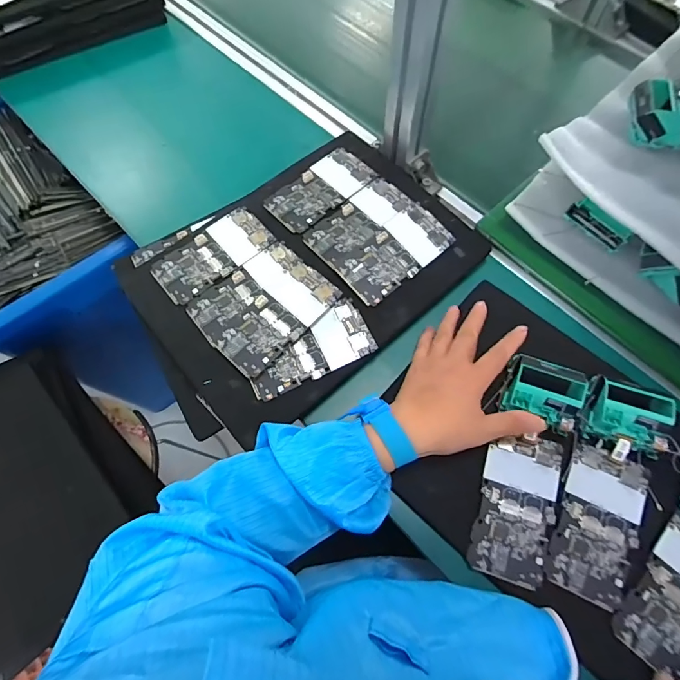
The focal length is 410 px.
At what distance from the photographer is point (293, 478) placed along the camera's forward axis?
33.6 cm

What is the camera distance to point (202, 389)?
0.412m

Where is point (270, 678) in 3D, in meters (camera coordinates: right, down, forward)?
(-0.028, 0.136, 0.164)

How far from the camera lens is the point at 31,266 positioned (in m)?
0.632

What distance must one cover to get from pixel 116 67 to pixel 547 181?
68.0 cm

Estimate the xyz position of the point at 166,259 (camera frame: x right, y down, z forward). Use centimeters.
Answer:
(-19.6, -9.1, 46.2)

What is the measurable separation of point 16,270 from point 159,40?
440 millimetres

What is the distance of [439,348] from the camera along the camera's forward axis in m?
0.410

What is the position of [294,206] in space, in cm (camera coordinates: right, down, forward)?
(-5.4, -15.9, 48.4)

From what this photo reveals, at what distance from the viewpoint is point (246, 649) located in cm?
17.0

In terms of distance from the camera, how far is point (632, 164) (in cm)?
43.4

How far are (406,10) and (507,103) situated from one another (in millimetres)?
331

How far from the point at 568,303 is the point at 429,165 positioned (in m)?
0.242

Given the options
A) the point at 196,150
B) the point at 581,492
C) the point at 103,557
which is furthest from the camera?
the point at 196,150

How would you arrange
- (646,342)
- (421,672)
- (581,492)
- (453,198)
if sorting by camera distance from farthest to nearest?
(453,198) → (646,342) → (581,492) → (421,672)

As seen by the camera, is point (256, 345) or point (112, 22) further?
point (112, 22)

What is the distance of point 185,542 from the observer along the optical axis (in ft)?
0.969

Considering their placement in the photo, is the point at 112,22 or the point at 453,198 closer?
the point at 453,198

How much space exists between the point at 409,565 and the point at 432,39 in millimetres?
544

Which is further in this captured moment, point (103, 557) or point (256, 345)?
point (256, 345)

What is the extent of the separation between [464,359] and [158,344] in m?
0.315

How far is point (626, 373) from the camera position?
445mm

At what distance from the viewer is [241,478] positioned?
0.352 metres
